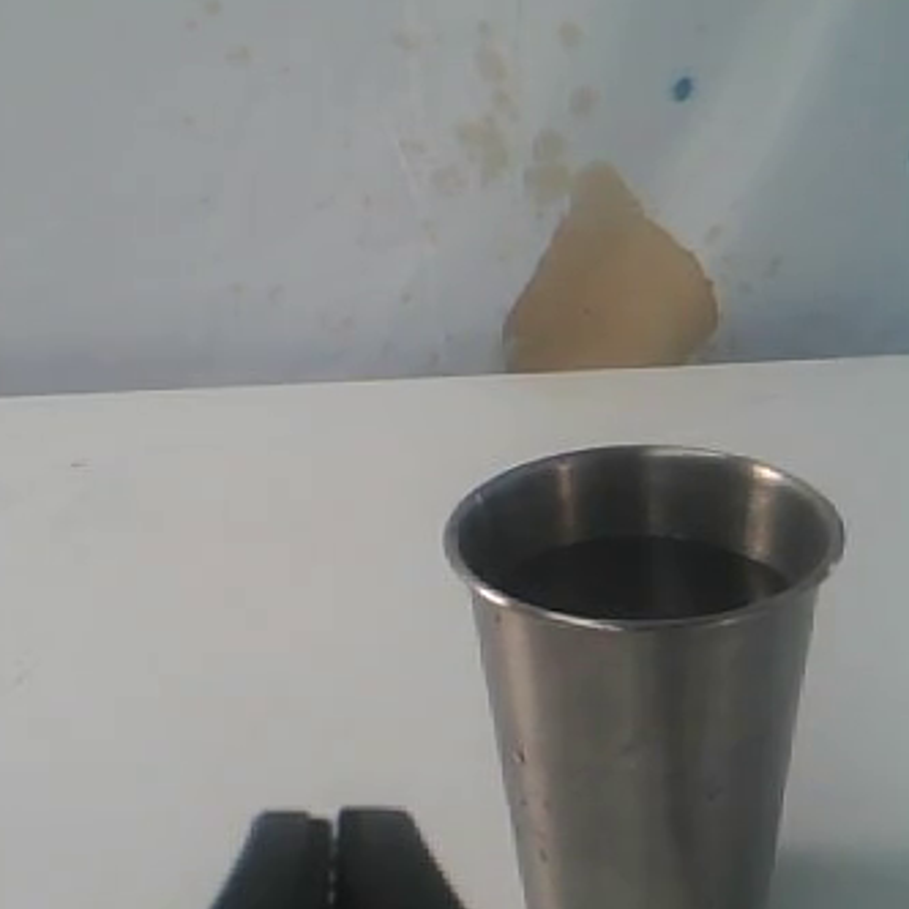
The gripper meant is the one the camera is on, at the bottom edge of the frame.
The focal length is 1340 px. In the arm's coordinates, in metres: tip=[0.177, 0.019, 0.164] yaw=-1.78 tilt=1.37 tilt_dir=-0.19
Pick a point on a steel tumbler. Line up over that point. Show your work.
Steel tumbler: at (640, 724)
Spot straight below the gripper: below the picture
Offset right in the picture ≈ 0.060 m
Offset up in the picture ≈ 0.141 m
Picture right, in the arm's axes = (cos(yaw), sin(yaw)) = (cos(-1.78), sin(-1.78)) = (-0.208, -0.978)
Picture up, in the arm's axes = (-sin(yaw), cos(yaw)) = (0.978, -0.208)
Move = offset right × picture right + offset up × picture up = 0.060 × (-0.208, -0.978) + 0.141 × (0.978, -0.208) = (0.125, -0.088) m
New position = tip + move = (0.177, 0.019) + (0.125, -0.088) = (0.302, -0.069) m
Length of the move = √(0.125² + (-0.088)²) = 0.153 m
Already lined up (within 0.02 m)? 0.153 ≥ 0.02, so no
